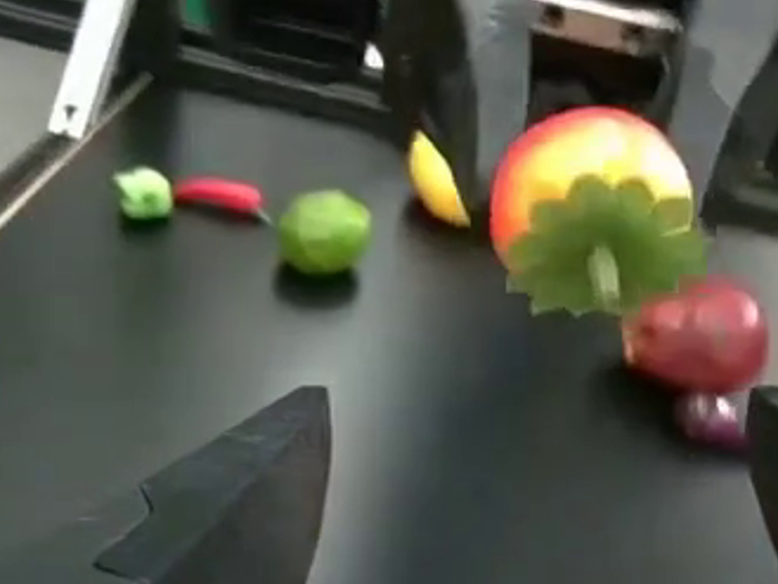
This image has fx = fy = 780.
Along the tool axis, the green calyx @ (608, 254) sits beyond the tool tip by 13 mm.
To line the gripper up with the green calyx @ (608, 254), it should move 7 mm to the right and 22 mm up.
